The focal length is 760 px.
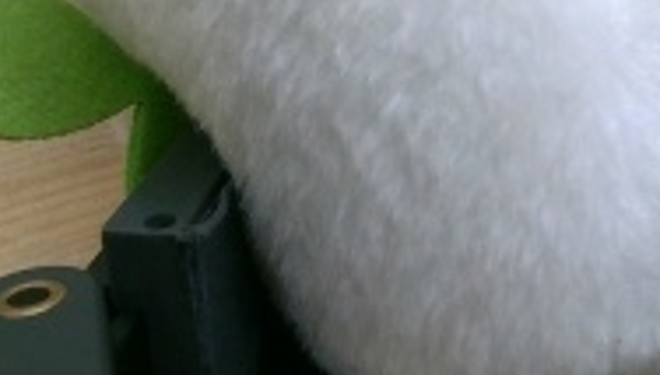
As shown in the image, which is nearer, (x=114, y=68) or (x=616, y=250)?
(x=616, y=250)

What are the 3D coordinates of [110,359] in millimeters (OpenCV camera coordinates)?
(-17, 14, 65)

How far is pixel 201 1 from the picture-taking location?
79mm

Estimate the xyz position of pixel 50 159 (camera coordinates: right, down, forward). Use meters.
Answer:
(-0.053, -0.006, 0.156)

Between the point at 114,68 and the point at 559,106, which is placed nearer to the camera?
the point at 559,106

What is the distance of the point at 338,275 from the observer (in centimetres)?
8.3

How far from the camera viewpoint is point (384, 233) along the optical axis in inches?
3.04

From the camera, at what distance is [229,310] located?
0.257ft

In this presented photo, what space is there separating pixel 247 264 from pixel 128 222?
1.3 centimetres

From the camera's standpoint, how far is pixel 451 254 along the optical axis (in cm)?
7.5

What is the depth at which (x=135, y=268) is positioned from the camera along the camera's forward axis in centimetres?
7.3

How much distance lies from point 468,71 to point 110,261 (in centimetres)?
3.7

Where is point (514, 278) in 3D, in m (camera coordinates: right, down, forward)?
(0.018, 0.009, 0.074)

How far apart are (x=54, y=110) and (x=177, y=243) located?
44mm

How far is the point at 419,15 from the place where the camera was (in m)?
0.07

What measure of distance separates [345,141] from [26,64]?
0.171ft

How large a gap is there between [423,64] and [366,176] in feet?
0.04

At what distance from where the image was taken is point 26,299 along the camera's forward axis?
0.07 meters

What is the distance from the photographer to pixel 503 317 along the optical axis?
76 millimetres
